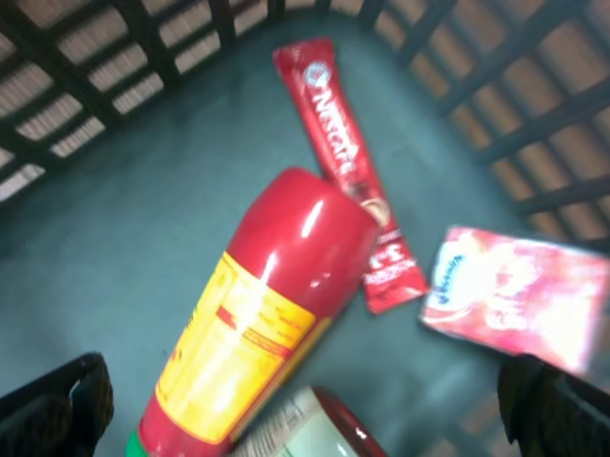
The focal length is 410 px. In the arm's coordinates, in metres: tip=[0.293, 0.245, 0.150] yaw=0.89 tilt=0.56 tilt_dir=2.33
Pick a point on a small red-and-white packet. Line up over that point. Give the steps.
Small red-and-white packet: at (303, 59)
Where the gripper would land: (294, 333)
Error right in the image ≈ 0.005 m
Error up in the image ≈ 0.140 m
Image right, in the arm's axes = (cos(yaw), sin(yaw)) = (cos(0.89), sin(0.89)) = (0.629, 0.777)
Image up, in the arm's axes = (-sin(yaw), cos(yaw)) = (-0.777, 0.629)
Move = error right × image right + error up × image up = 0.005 × (0.629, 0.777) + 0.140 × (-0.777, 0.629) = (-0.106, 0.092) m
Target = tip + move = (0.293, 0.245) + (-0.106, 0.092) = (0.187, 0.337) m
Distance to move = √((-0.106)² + 0.092²) = 0.140 m
Lined up before moving (within 0.02 m)? 0.140 ≥ 0.02, so no
